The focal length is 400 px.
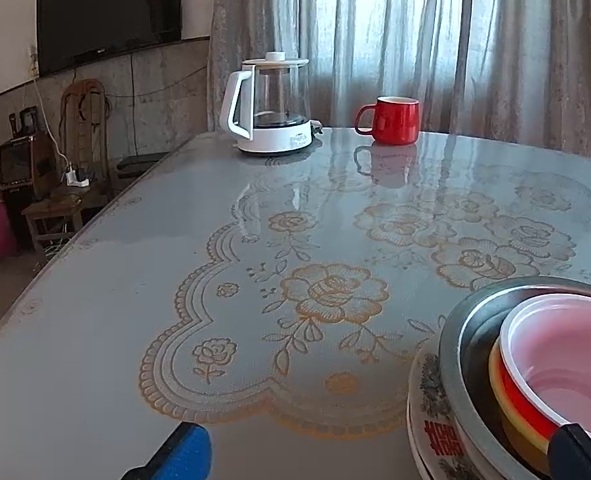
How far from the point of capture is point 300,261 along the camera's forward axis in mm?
379

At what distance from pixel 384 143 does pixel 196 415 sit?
0.633 m

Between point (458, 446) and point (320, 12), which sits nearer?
point (458, 446)

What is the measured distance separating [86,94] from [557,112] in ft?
7.918

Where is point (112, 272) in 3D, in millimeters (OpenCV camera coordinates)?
(-190, 26, 386)

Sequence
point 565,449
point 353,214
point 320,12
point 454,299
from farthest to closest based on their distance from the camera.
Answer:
point 320,12, point 353,214, point 454,299, point 565,449

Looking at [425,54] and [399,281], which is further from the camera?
[425,54]

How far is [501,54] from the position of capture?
5.082 feet

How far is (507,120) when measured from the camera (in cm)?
163.9

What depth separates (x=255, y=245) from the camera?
413 mm

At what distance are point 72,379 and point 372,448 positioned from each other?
22.3 centimetres

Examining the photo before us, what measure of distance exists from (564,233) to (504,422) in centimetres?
38.2

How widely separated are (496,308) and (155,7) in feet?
7.173

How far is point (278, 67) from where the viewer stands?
2.060ft

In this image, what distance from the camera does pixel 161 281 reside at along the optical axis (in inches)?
14.36

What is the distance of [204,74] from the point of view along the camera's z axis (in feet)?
6.289

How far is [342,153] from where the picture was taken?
68.9 cm

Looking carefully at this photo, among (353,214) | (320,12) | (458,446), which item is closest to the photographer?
(458,446)

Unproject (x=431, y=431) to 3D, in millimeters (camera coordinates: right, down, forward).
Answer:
(62, 89, 164)

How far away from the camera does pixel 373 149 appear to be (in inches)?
27.88

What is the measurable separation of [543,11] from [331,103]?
1.093 metres

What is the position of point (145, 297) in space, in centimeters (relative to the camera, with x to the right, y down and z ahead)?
(-13.7, 4.6, 34.4)

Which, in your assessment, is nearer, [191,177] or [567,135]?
[191,177]
